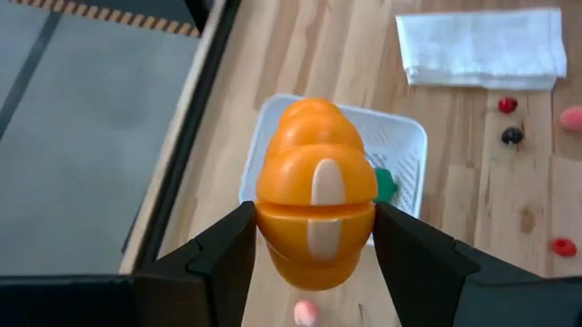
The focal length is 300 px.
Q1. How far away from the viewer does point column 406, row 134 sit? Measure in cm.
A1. It's 35.5 centimeters away.

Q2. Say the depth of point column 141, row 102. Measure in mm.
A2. That's 1423 millimeters.

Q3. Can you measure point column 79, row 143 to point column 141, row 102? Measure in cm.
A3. Just about 34.7 centimeters.

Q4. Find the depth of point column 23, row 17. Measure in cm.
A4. Around 158.7 centimeters.

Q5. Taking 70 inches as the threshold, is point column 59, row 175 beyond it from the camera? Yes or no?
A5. No

